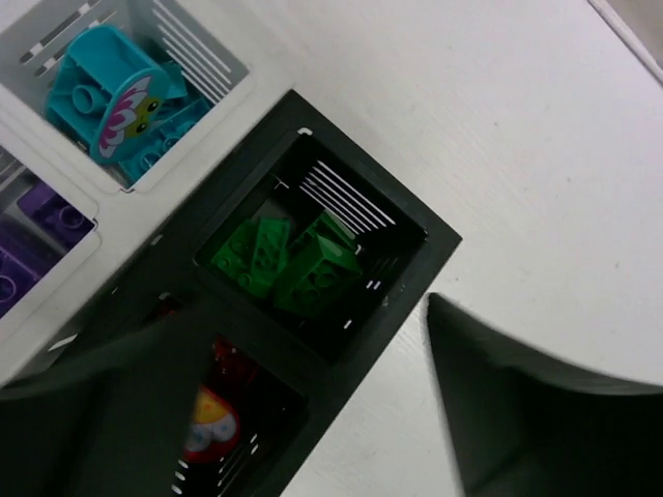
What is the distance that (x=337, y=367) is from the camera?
0.18 m

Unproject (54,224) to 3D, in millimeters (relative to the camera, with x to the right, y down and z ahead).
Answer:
(-161, -16, 233)

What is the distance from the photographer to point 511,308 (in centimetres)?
35.0

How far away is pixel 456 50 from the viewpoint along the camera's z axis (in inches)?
13.72

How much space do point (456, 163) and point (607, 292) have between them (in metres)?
0.19

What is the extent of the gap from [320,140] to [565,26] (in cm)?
33.5

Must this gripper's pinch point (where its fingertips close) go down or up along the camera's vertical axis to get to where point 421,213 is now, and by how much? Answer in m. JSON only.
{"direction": "up", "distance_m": 0.037}

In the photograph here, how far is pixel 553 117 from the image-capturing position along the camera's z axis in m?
0.37

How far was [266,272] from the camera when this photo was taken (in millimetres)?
260

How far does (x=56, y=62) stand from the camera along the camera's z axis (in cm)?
19.1

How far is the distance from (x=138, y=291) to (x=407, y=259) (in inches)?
4.69

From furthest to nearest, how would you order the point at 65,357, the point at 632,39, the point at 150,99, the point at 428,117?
the point at 632,39, the point at 428,117, the point at 150,99, the point at 65,357

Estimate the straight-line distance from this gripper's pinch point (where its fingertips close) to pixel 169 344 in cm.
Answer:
5.6

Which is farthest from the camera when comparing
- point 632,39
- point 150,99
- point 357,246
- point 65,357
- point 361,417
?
point 632,39

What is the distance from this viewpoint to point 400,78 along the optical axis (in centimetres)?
33.5

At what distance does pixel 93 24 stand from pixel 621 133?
0.43 m

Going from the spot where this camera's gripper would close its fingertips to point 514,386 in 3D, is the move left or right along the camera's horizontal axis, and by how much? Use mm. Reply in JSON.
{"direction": "right", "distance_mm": 40}

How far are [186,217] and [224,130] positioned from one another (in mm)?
41

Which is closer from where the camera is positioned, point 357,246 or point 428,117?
point 357,246

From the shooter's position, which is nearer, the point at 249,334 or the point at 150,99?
the point at 249,334

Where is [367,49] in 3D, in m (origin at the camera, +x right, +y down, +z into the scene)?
(0.027, -0.164, 0.330)

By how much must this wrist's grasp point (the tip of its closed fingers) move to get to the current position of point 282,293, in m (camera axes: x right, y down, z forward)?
(-0.026, 0.006, 0.098)

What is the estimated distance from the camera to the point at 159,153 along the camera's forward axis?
0.25m

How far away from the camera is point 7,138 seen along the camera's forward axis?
0.15 meters

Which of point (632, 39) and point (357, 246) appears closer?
point (357, 246)

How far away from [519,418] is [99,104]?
0.22 metres

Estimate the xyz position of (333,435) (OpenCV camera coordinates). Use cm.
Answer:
(0.0, 14.0, 31.0)
